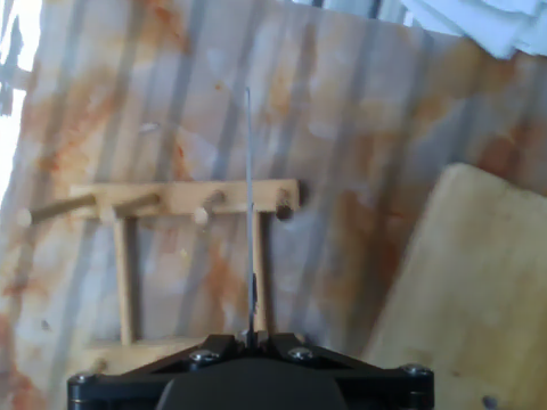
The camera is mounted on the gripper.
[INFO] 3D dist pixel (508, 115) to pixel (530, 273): 11cm
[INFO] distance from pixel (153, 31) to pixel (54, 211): 15cm
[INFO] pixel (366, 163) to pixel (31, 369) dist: 28cm
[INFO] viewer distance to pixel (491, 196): 35cm
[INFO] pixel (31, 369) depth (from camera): 37cm
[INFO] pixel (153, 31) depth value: 36cm
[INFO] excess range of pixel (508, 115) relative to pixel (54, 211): 8cm
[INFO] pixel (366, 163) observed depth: 37cm
